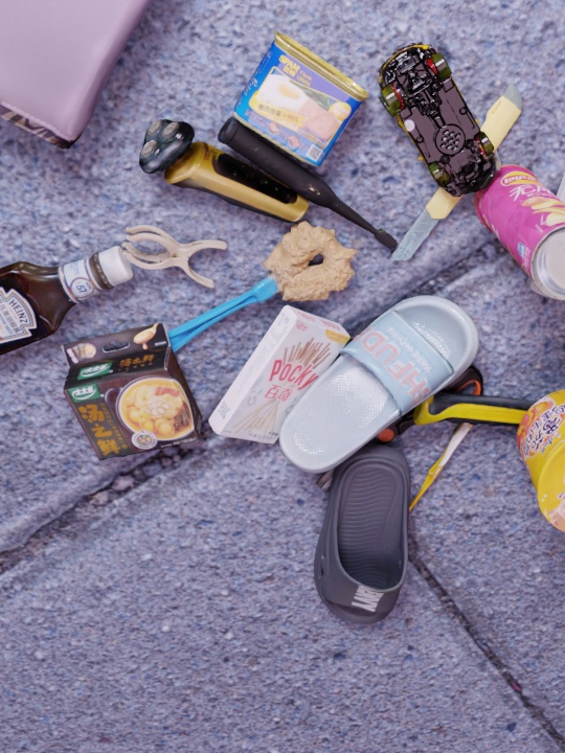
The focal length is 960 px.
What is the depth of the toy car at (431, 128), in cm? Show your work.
Edges: (399, 50), (477, 191)
Real span parallel to the image plane ≈ 15.7 cm
Span in pixels = √((477 - 399)² + (191 - 50)²) = 161 px
Depth = focal length × real span / span in pixels = 960 × 15.7 / 161 = 93.6 cm
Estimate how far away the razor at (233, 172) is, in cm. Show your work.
Edges: (144, 136), (306, 212)
Real span parallel to the image plane ≈ 17.2 cm
Span in pixels = √((306 - 144)² + (212 - 136)²) = 179 px
Depth = focal length × real span / span in pixels = 960 × 17.2 / 179 = 92.2 cm
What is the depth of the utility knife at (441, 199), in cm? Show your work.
Edges: (518, 92), (404, 261)
Real span parallel to the image plane ≈ 20.6 cm
Span in pixels = √((518 - 404)² + (261 - 92)²) = 204 px
Depth = focal length × real span / span in pixels = 960 × 20.6 / 204 = 96.9 cm
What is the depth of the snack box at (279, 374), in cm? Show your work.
Edges: (319, 316), (233, 438)
Real span parallel to the image plane ≈ 15.8 cm
Span in pixels = √((319 - 233)² + (438 - 316)²) = 149 px
Depth = focal length × real span / span in pixels = 960 × 15.8 / 149 = 101.8 cm
